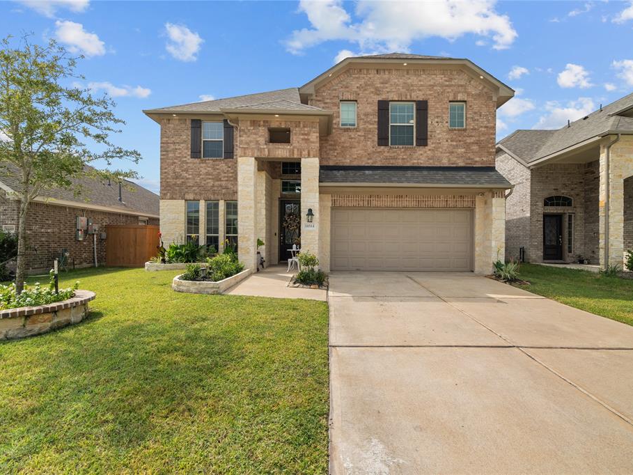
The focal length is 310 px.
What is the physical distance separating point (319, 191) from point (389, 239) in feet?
9.92

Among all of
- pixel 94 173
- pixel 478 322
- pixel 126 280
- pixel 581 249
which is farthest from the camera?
pixel 581 249

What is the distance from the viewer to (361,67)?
37.3 feet

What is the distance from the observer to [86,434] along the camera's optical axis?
8.32 feet

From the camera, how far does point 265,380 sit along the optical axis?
10.4 feet

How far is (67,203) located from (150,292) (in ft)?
26.6

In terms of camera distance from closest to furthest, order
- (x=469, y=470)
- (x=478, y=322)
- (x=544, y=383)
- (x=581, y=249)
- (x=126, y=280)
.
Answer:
(x=469, y=470) → (x=544, y=383) → (x=478, y=322) → (x=126, y=280) → (x=581, y=249)

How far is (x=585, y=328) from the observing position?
4833 mm

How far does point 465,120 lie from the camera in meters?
11.3

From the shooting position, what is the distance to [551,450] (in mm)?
2235

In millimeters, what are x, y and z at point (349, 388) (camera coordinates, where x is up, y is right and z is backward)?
(-1510, 333, -3086)

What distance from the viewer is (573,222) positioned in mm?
13480

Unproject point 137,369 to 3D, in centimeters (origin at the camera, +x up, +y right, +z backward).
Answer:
(-140, -189, -339)

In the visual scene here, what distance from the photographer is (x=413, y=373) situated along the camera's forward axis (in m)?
3.38

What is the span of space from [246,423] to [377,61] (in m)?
12.0

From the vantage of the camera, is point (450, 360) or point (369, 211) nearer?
point (450, 360)

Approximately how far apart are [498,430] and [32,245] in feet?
46.9

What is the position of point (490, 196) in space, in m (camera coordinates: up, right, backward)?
(1.41, 5.93, -10.28)

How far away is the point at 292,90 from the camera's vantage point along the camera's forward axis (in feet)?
46.3

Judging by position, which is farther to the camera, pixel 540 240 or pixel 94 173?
pixel 540 240

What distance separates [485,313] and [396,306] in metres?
1.64

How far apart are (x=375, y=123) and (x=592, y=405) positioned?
10.4 metres

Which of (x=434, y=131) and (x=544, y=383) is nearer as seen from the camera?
(x=544, y=383)
